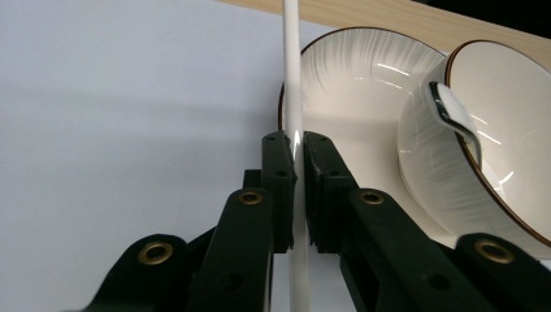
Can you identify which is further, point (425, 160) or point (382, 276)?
point (425, 160)

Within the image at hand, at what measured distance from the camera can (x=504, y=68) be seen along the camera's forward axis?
16.6 cm

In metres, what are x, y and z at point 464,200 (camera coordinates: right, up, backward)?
(0.081, -0.019, -0.120)

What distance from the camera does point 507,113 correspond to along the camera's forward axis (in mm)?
177

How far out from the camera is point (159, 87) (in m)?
0.167

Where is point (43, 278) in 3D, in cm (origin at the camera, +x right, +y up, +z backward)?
(-9.5, -5.0, -11.5)

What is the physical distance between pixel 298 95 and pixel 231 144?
0.064 m

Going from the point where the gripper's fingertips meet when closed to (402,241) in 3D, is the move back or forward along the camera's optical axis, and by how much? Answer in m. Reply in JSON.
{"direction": "back", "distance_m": 0.054}

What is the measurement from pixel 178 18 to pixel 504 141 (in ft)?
0.754

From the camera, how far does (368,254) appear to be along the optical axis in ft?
0.203

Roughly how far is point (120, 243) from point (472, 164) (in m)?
0.154

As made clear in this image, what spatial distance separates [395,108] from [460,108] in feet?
0.372

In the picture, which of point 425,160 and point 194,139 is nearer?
point 425,160

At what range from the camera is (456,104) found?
0.100 meters

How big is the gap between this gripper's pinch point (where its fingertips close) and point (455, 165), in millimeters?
66

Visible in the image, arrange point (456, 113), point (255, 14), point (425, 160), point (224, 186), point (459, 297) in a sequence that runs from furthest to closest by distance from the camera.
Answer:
point (255, 14)
point (224, 186)
point (425, 160)
point (456, 113)
point (459, 297)

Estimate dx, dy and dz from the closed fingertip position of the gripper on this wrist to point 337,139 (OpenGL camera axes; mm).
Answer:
(30, 13, -72)

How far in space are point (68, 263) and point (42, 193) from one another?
0.113ft

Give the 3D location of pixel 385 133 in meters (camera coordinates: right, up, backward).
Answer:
(0.077, 0.016, -0.198)

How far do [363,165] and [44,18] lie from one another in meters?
0.208

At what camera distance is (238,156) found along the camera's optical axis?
164 mm

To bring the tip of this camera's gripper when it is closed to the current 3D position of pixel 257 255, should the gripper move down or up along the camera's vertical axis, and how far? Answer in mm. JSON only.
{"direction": "down", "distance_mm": 17}

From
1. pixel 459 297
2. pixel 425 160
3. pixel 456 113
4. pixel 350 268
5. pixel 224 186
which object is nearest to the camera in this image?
pixel 459 297

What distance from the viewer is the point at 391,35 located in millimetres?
205

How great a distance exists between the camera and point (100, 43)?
16.6 centimetres

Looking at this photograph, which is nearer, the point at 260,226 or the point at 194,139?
the point at 260,226

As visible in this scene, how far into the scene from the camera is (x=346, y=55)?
198 mm
